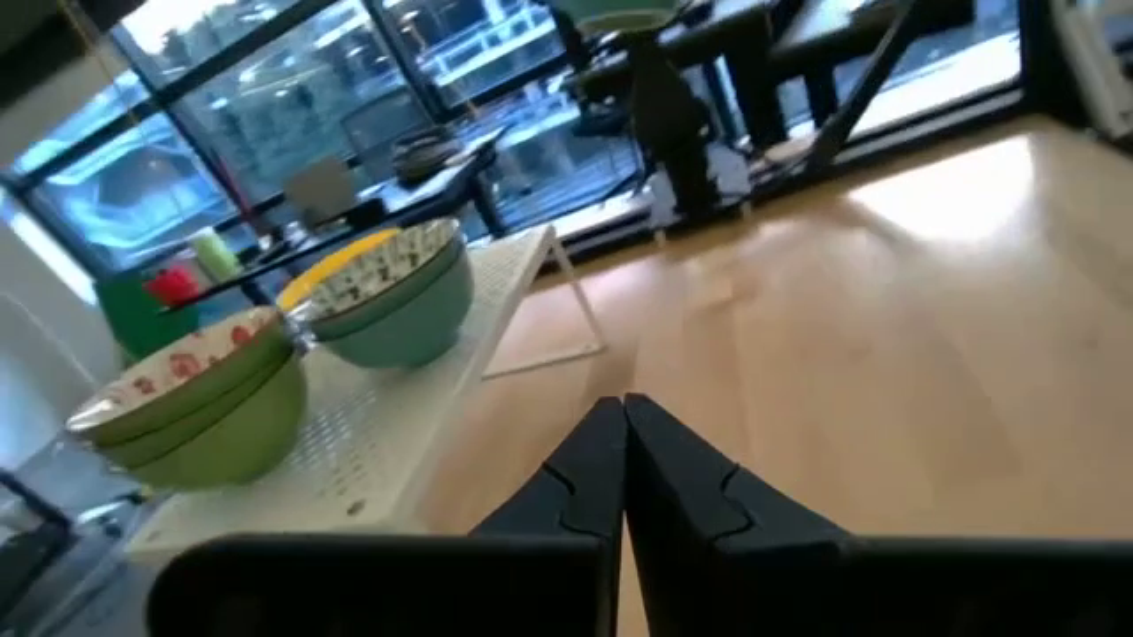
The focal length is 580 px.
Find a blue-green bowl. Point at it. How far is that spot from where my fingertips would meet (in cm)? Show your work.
Where the fingertips would meet: at (624, 425), depth ≈ 11.0 cm
Blue-green bowl: at (415, 335), depth ≈ 35.3 cm
Ahead = object depth - fingertip depth = 35.3 - 11.0 = 24.3 cm
Right of the fingertips ≈ -10.6 cm
Down from the fingertips ≈ -1.3 cm
Distance = √(ahead² + right² + down²) = √(24.3² + (-10.6)² + (-1.3)²) = 26.5 cm
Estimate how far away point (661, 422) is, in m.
0.091
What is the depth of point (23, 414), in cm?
344.9
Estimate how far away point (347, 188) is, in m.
2.378
